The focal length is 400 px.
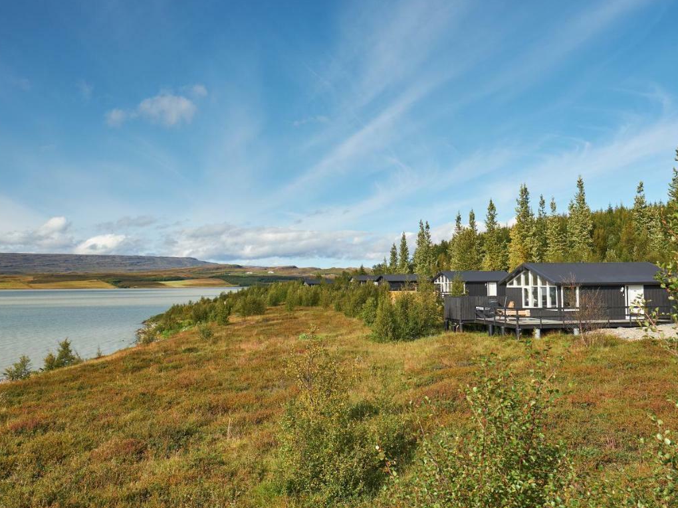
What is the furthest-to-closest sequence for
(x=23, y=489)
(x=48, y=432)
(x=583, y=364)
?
1. (x=583, y=364)
2. (x=48, y=432)
3. (x=23, y=489)

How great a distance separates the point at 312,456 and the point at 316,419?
3.58 feet

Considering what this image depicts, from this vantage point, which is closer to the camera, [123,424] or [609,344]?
[123,424]

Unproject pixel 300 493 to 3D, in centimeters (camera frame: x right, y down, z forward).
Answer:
(-99, 607, 989)

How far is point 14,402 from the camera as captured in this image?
1878cm

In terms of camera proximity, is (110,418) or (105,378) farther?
(105,378)

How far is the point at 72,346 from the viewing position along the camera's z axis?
3998 centimetres

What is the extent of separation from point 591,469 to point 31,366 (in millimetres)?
36257

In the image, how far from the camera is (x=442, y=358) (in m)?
24.3

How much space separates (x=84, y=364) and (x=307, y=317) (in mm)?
32359

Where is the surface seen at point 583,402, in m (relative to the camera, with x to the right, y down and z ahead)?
(8.85, 5.45, 15.13)

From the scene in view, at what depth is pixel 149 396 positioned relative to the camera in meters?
19.5

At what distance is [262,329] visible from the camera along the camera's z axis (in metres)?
44.9

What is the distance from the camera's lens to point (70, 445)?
43.5 ft

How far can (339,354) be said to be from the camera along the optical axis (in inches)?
1062

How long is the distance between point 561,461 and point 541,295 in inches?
1391

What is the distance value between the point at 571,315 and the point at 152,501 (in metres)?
29.8

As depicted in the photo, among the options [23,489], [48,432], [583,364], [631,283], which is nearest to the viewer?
[23,489]

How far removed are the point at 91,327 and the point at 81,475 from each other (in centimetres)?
5595

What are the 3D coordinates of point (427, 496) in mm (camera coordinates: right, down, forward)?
(1073, 2994, 4931)

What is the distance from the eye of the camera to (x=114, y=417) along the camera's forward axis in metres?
16.3

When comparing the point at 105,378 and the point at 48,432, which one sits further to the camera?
the point at 105,378

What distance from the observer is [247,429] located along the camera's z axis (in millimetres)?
14591
